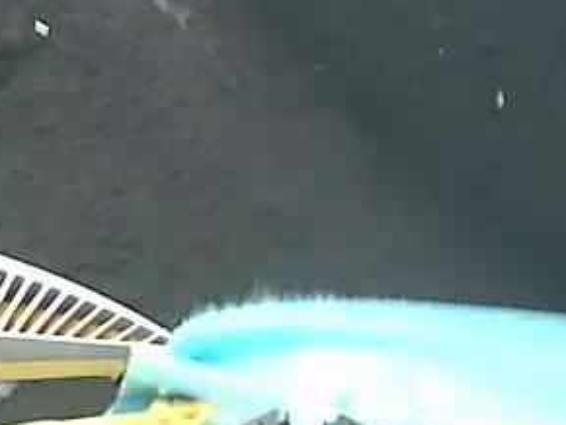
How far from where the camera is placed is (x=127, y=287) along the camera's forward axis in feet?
1.26

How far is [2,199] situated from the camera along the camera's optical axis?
392 millimetres

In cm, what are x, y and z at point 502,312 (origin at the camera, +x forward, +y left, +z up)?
(42.2, -10.7, -4.9)

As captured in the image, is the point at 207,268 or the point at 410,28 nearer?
the point at 207,268

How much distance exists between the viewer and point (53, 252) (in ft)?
1.26

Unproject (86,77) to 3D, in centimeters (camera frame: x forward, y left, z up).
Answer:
(43.4, 9.1, 6.3)

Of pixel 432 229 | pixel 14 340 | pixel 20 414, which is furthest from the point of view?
pixel 432 229

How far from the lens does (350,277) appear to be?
41.2cm

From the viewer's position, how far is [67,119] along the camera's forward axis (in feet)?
1.38

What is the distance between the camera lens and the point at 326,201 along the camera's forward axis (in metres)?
0.43

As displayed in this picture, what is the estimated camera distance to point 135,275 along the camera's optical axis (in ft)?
1.27

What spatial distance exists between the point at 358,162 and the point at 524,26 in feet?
0.51

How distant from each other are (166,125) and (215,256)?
0.07 m

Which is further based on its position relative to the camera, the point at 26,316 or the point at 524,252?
the point at 524,252

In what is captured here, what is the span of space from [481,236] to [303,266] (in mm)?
97

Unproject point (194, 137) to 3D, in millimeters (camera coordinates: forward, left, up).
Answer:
(430, 42, 35)

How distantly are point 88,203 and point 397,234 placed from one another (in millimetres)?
144

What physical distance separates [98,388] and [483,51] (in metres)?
0.29

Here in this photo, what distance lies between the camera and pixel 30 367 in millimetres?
184

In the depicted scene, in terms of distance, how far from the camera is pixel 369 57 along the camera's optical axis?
0.48 metres

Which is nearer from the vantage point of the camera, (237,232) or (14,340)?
(14,340)

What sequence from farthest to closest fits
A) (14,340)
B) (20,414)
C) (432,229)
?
1. (432,229)
2. (20,414)
3. (14,340)

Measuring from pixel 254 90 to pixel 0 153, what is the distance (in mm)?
124
